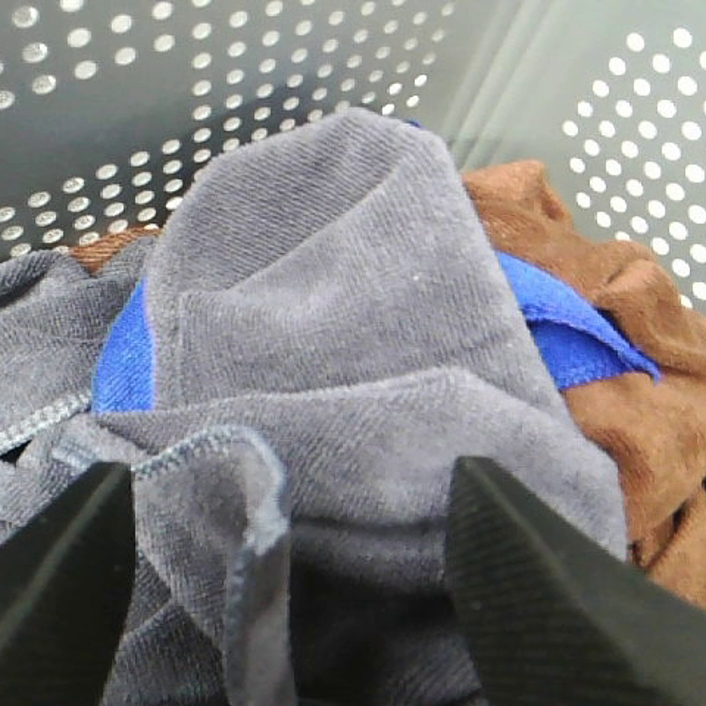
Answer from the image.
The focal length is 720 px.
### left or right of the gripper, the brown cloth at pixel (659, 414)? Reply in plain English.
The side of the gripper that the brown cloth at pixel (659, 414) is on is the right.

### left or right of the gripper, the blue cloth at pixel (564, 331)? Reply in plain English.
The side of the gripper that the blue cloth at pixel (564, 331) is on is the right.

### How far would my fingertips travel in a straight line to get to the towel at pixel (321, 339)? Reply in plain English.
The towel at pixel (321, 339) is located 5.3 cm from the end effector's fingertips.

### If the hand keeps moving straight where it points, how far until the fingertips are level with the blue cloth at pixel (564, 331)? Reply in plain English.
Measured along the approach axis, the fingertips are short of the blue cloth at pixel (564, 331) by 7.5 cm.

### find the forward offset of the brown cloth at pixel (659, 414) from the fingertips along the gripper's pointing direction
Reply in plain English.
In the gripper's forward direction, the gap from the tips to the brown cloth at pixel (659, 414) measures 6.8 cm.

